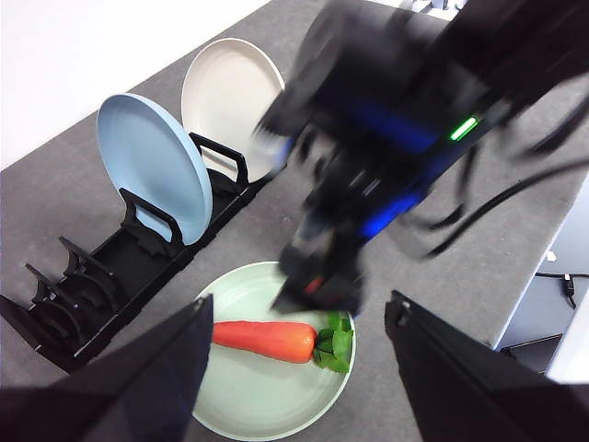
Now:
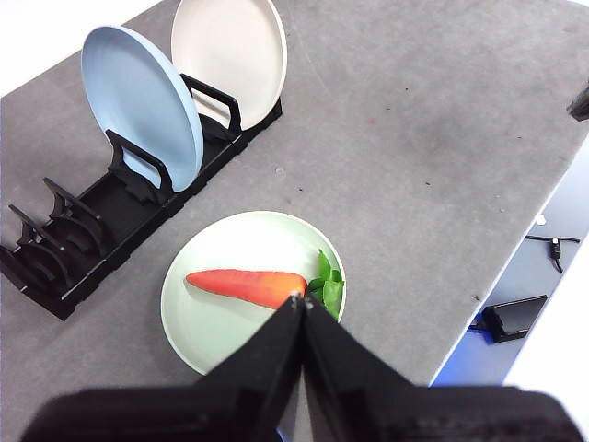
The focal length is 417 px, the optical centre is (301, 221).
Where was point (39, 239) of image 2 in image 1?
[53, 297]
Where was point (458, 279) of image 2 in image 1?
[469, 324]
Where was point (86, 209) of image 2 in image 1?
[99, 266]
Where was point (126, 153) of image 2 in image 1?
[138, 209]
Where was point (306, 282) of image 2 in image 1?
[316, 332]
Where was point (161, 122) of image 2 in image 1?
[172, 179]
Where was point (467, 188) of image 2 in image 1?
[471, 231]
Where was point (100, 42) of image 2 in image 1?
[114, 109]
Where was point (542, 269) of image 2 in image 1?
[556, 306]
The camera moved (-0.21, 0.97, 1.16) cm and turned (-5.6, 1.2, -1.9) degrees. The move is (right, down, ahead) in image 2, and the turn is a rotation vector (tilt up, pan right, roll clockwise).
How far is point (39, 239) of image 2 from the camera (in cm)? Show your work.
In image 1: (53, 297)
Lens distortion: small
Corrected for the turn = (53, 297) rotated by (5.6, -1.2, 1.9) degrees = (42, 248)
Shift in y = 248 - 239 = 9 px, too small to triangulate
Depth by eye ~ 51.5 cm
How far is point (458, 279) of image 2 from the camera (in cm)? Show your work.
In image 1: (469, 324)
Lens distortion: small
Corrected for the turn = (469, 324) rotated by (5.6, -1.2, 1.9) degrees = (453, 286)
Shift in y = 286 - 279 = 7 px, too small to triangulate
Depth by eye ~ 47.0 cm
